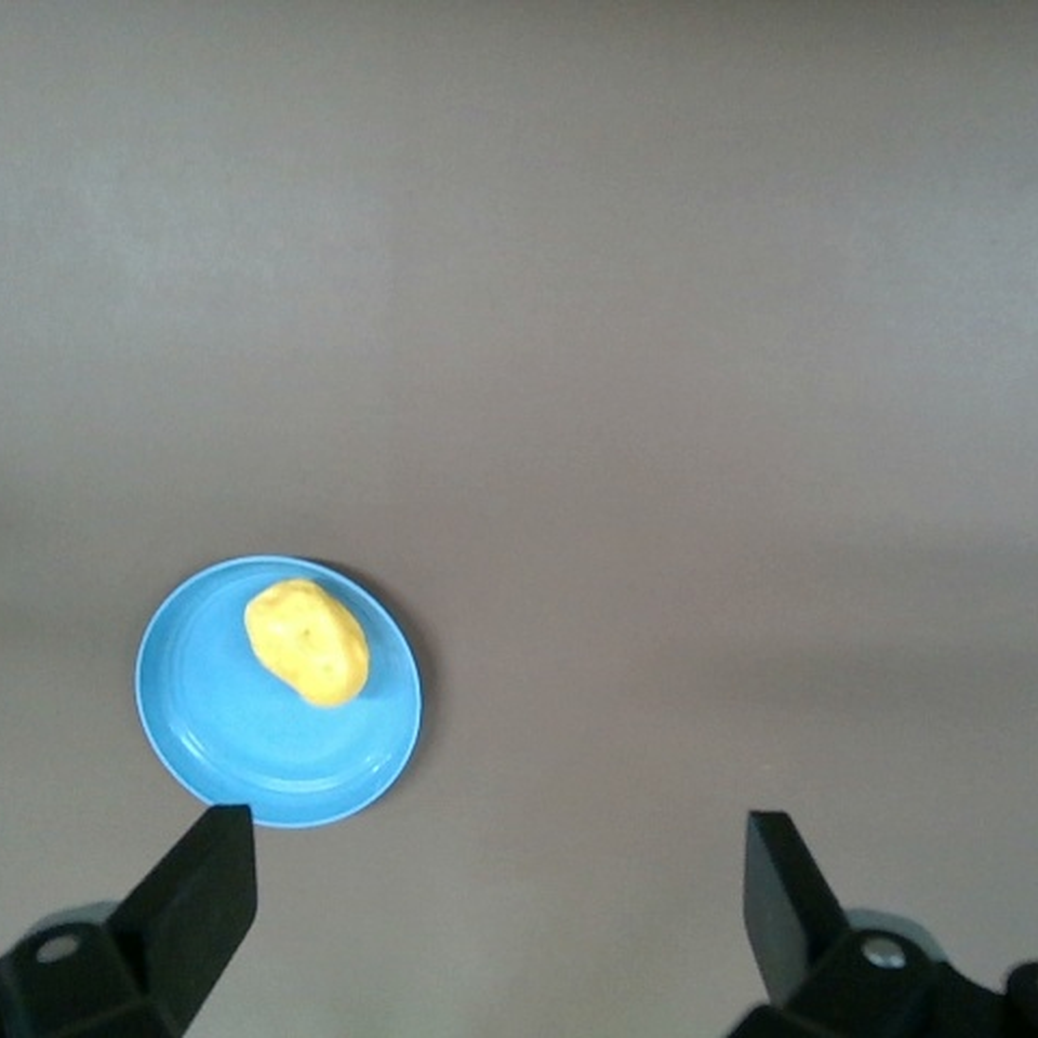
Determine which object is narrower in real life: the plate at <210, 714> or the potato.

the potato

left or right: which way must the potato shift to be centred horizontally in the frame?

right

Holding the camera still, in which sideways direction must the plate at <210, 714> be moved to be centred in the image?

right

